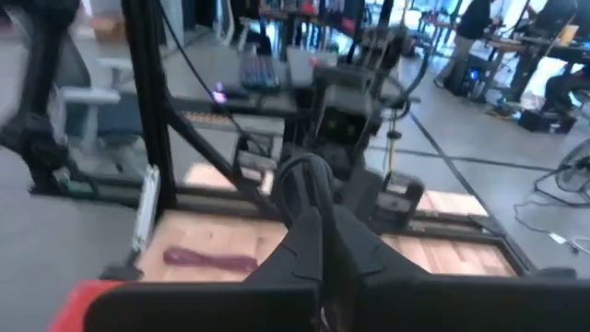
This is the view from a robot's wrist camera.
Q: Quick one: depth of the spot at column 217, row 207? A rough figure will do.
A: approx. 25 in
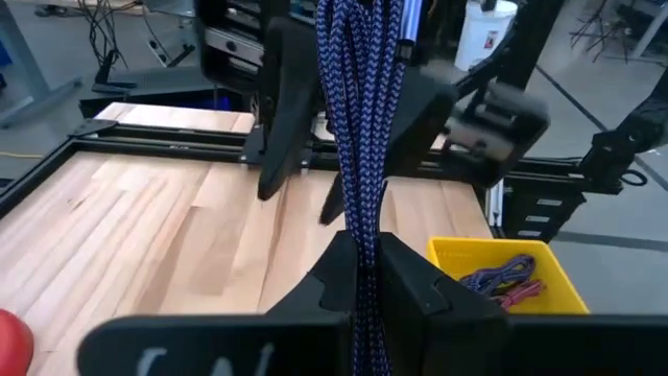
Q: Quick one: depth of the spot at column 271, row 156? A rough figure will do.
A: approx. 5 in
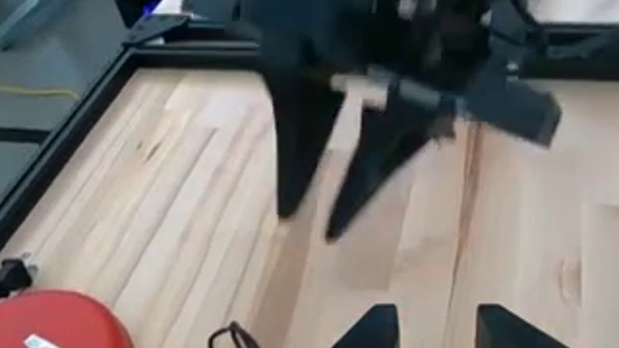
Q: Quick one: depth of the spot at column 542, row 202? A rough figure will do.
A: approx. 20 in
